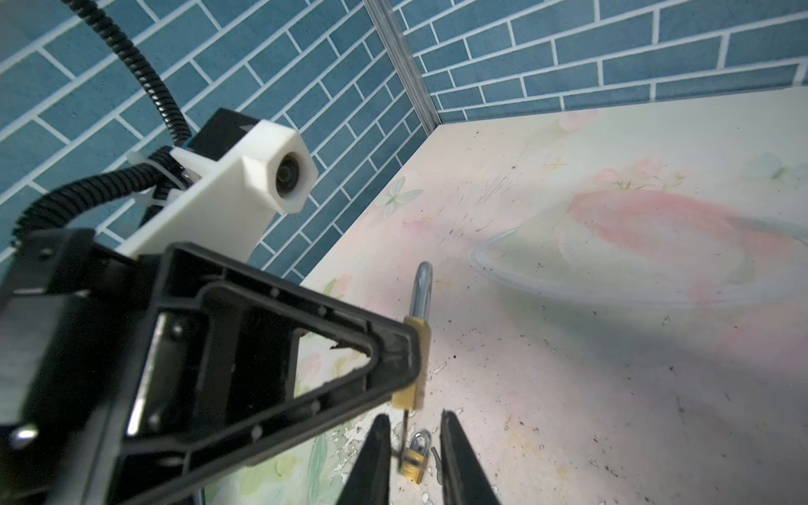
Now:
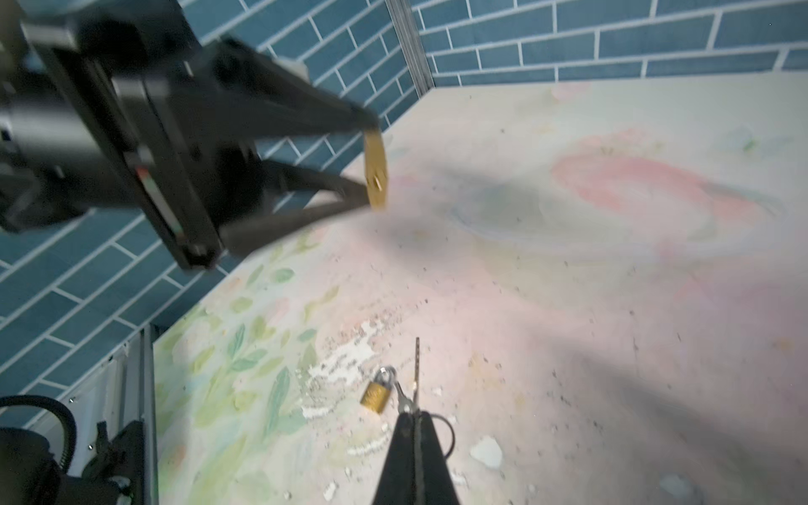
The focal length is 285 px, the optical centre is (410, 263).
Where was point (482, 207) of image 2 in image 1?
[501, 252]
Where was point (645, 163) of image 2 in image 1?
[666, 196]
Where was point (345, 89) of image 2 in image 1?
[356, 138]
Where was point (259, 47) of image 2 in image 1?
[276, 117]
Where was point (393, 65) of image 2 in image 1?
[399, 109]
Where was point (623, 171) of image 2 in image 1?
[644, 207]
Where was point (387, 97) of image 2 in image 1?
[396, 138]
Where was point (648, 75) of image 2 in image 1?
[658, 97]
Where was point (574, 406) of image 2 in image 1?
[621, 477]
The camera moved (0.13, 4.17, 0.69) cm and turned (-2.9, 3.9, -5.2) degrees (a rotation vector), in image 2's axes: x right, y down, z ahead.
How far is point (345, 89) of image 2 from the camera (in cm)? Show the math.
In image 1: (356, 138)
Lens distortion: small, but non-square pixels can throw off triangulation
Depth by eye ≈ 58.4 cm
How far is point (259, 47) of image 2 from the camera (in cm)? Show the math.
In image 1: (276, 117)
Lens distortion: small, but non-square pixels can throw off triangulation
Depth by eye ≈ 47.1 cm
